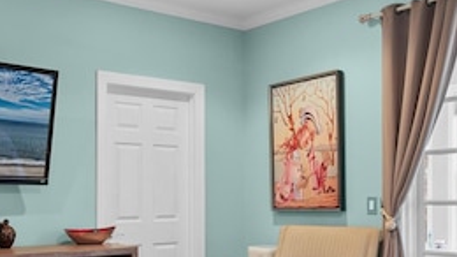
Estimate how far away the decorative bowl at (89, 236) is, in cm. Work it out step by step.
Opposite edges: (65, 233), (114, 230)
Physical size: about 32.0 cm
Size in the image = sqrt((114 - 65)^2 + (233 - 230)^2) = 49 px
Focal length: about 610 px
Distance = focal length * physical size / size in the image = 610 * 32.0 / 49 = 398.4 cm
